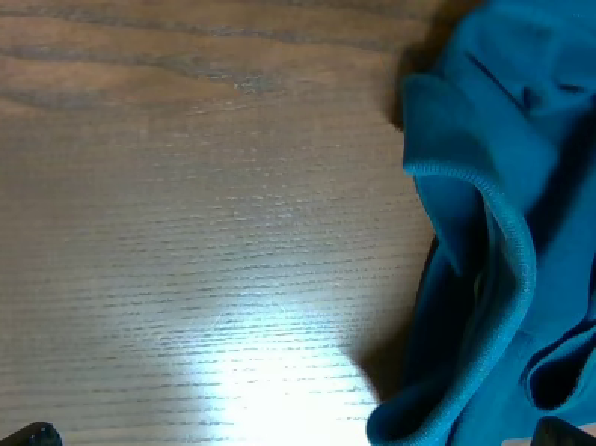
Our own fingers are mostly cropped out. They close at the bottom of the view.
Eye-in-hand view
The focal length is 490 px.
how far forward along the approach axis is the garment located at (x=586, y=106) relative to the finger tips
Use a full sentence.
Projected onto the approach axis, the distance from the fingertips to the garment located at (x=586, y=106) comes to 169 mm.
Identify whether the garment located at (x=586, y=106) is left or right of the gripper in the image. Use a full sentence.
Relative to the gripper, the garment located at (x=586, y=106) is on the right.
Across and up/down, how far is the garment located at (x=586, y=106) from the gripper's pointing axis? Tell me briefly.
It's 141 mm to the right and 42 mm up.
